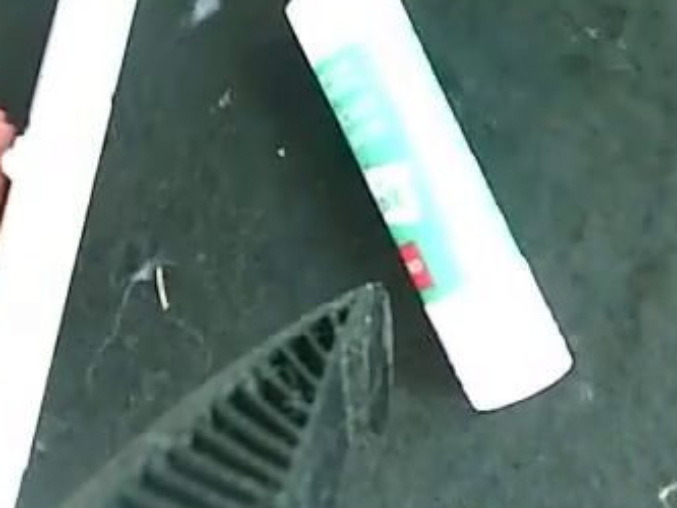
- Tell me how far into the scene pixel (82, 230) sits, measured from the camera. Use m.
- Approx. 0.183 meters.
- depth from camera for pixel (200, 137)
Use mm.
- Approx. 187 millimeters.
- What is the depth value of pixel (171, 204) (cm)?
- Approx. 18.6 centimeters.
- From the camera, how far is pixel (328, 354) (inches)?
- Approx. 4.6 inches.
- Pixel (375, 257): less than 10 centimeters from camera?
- Nope.
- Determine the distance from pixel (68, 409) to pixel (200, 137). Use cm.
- Approx. 5.7 centimeters.
